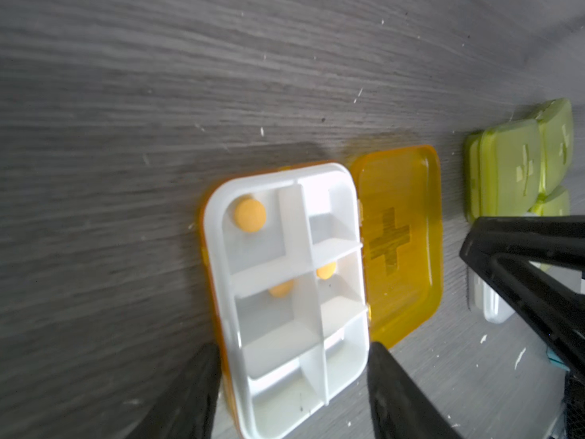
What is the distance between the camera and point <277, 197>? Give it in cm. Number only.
9.7
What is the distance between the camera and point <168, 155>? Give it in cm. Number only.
8.5
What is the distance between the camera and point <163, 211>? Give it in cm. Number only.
8.6
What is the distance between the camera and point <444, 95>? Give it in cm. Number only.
17.5
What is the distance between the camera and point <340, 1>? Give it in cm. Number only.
11.8
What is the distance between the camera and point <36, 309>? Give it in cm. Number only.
7.0
